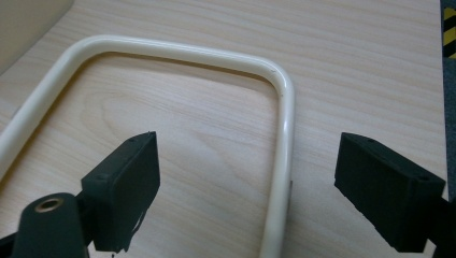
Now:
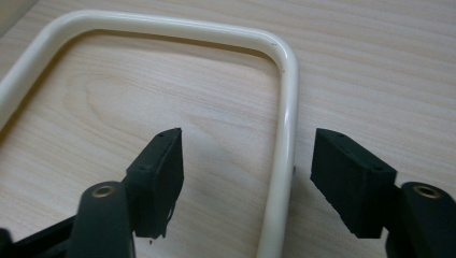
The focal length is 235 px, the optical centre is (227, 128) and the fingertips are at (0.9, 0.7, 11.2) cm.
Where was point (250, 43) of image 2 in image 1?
[251, 69]
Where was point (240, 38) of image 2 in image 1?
[243, 64]
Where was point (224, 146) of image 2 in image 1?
[228, 161]
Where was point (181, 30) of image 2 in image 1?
[189, 55]
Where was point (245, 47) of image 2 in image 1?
[247, 72]
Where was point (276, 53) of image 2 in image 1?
[275, 78]
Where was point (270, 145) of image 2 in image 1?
[269, 161]
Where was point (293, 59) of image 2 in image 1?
[290, 83]
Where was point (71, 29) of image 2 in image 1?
[89, 51]
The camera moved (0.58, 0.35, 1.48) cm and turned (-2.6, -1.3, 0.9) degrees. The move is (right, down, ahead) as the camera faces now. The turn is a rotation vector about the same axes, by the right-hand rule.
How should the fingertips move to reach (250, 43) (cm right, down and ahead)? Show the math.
In image 1: (251, 69)
Lens distortion: small
With the camera's turn undone = (251, 69) rotated by (2.6, 1.3, -0.9) degrees = (256, 57)
Disparity in y = 57 - 43 = 14 px
Pixels from centre = 57 - 128 = -71 px
Depth = (focal length * move down - pixels from centre * move ahead) / disparity = (235 * 0.35 - (-71) * 1.48) / 14 = (82.25 - (-105.08)) / 14 = 187.33 / 14 = 13.4 cm
Right of the camera = (x - centre x) * depth / focal length = (250 - 227) * 13.4 / 235 = 1.3 cm
Down from the camera = (y - centre y) * depth / focal length = (43 - 128) * 13.4 / 235 = -4.8 cm
From the fingertips = (right, down, depth) - fingertips = (1.3, -4.8, 13.4) - (0.9, 0.7, 11.2) = (0.4, -5.5, 2.2) cm
Would closing now pinch that exact spot? no
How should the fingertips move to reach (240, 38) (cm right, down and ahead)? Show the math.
In image 1: (243, 64)
Lens distortion: small
With the camera's turn undone = (243, 64) rotated by (2.6, 1.3, -0.9) degrees = (248, 52)
Disparity in y = 52 - 38 = 14 px
Pixels from centre = 52 - 128 = -76 px
Depth = (focal length * move down - pixels from centre * move ahead) / disparity = (235 * 0.35 - (-76) * 1.48) / 14 = (82.25 - (-112.48)) / 14 = 194.73 / 14 = 13.9 cm
Right of the camera = (x - centre x) * depth / focal length = (240 - 227) * 13.9 / 235 = 0.8 cm
Down from the camera = (y - centre y) * depth / focal length = (38 - 128) * 13.9 / 235 = -5.3 cm
From the fingertips = (right, down, depth) - fingertips = (0.8, -5.3, 13.9) - (0.9, 0.7, 11.2) = (-0.1, -6.0, 2.7) cm
Would closing now pinch that exact spot? no
